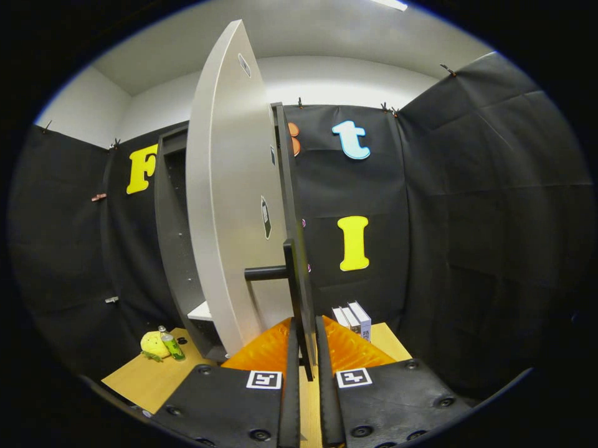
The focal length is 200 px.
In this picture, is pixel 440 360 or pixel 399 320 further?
pixel 399 320

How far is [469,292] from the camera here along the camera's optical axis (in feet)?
1.966

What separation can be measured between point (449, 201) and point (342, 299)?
0.745 meters

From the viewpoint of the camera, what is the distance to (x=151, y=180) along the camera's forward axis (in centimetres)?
84.8

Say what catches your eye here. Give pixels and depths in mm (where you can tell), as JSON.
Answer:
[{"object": "shoe cabinet", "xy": [175, 249], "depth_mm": 506}, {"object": "black bar handle", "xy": [294, 292]}, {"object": "white shelf", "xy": [202, 311], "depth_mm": 507}, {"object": "yellow plush toy", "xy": [152, 344], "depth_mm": 515}, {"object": "wooden table", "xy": [151, 379]}]

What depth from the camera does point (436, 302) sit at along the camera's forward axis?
777 millimetres

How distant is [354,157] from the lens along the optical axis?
93.9cm

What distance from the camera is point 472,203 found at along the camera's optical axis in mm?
612

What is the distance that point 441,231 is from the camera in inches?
30.84

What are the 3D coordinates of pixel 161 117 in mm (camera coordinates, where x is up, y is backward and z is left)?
(792, -898, 883)

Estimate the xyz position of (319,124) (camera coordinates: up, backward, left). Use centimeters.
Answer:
(58.9, -93.5, -10.3)

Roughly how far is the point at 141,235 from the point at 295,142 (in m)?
0.961

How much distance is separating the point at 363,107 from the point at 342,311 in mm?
1190

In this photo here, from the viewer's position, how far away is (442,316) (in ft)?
2.361

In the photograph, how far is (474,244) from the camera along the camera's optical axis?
609mm

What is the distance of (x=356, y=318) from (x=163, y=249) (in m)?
0.590
